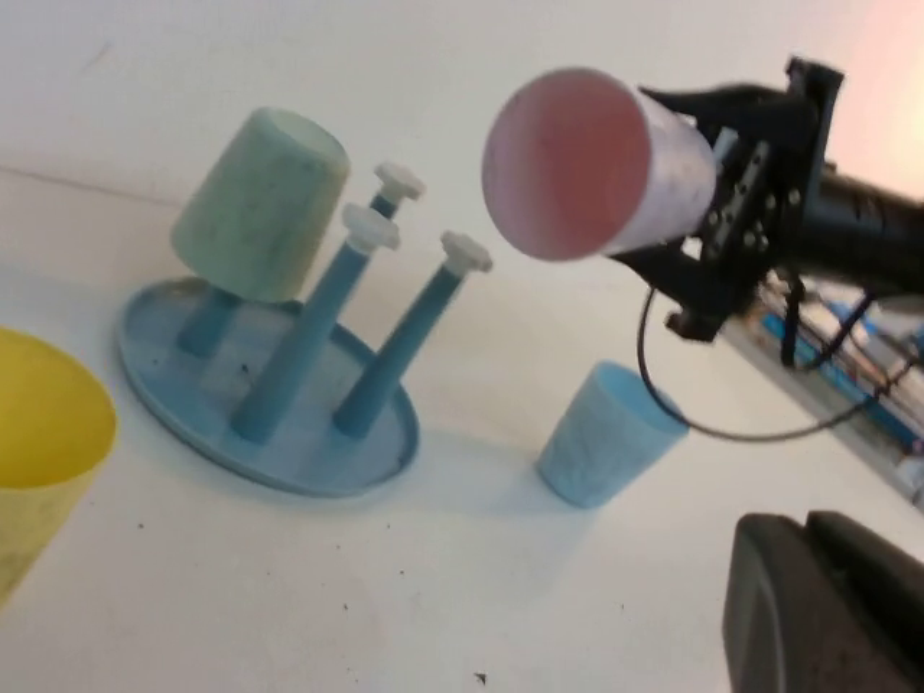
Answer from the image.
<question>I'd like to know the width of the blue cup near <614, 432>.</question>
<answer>6.9 cm</answer>
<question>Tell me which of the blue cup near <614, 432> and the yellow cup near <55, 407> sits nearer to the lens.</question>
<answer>The yellow cup</answer>
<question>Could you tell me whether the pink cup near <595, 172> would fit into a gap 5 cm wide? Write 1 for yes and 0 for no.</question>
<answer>0</answer>
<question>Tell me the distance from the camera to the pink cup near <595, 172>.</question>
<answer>32.7 cm</answer>
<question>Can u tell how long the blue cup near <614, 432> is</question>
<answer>9.9 cm</answer>
